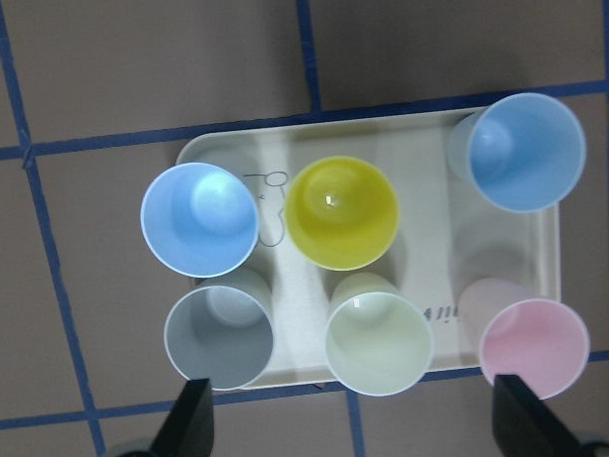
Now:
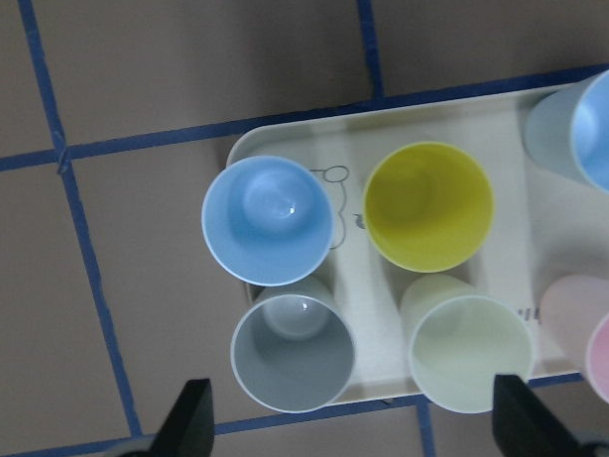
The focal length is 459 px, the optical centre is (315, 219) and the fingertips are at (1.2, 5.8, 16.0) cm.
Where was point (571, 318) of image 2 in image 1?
[477, 316]
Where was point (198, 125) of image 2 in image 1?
[154, 129]
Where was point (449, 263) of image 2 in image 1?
[361, 262]
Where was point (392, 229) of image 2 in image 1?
[317, 230]
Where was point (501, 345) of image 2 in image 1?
[409, 338]
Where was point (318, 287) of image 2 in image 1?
[256, 281]
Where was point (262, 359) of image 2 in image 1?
[200, 343]
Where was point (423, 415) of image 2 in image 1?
[352, 400]
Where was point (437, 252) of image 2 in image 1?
[352, 252]
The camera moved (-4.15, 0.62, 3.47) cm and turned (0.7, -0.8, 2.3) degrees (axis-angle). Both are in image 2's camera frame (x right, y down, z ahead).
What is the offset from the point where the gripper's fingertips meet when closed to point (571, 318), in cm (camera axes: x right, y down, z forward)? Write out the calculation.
Match in image 1: (477, 316)
Lens distortion: small
Without the rotation = (477, 316) rotated by (-0.7, 0.8, -2.3) degrees = (489, 316)
Shift in x = 489 - 571 = -82 px
Pixels from centre = 489 - 315 = 174 px
Depth = (focal length * move right - pixels from centre * move ahead) / shift = (459 * (-4.15) - 174 * 3.47) / (-82) = (-1904.85 - 603.78) / (-82) = -2508.63 / (-82) = 30.6 cm
Right of the camera = (x - centre x) * depth / focal length = (571 - 315) * 30.6 / 459 = 17.1 cm
Down from the camera = (y - centre y) * depth / focal length = (318 - 219) * 30.6 / 459 = 6.6 cm
From the fingertips = (right, down, depth) - fingertips = (17.1, 6.6, 30.6) - (1.2, 5.8, 16.0) = (15.9, 0.8, 14.6) cm
Between the fingers? no
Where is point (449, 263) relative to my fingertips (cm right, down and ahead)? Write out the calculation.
Match in image 1: (361, 262)
Lens distortion: small
Without the rotation = (361, 262) rotated by (-0.7, 0.8, -2.3) degrees = (369, 266)
Shift in x = 369 - 449 = -80 px
Pixels from centre = 369 - 315 = 54 px
Depth = (focal length * move right - pixels from centre * move ahead) / shift = (459 * (-4.15) - 54 * 3.47) / (-80) = (-1904.85 - 187.38) / (-80) = -2092.23 / (-80) = 26.2 cm
Right of the camera = (x - centre x) * depth / focal length = (449 - 315) * 26.2 / 459 = 7.6 cm
Down from the camera = (y - centre y) * depth / focal length = (263 - 219) * 26.2 / 459 = 2.5 cm
From the fingertips = (right, down, depth) - fingertips = (7.6, 2.5, 26.2) - (1.2, 5.8, 16.0) = (6.4, -3.3, 10.2) cm
Between the fingers? no
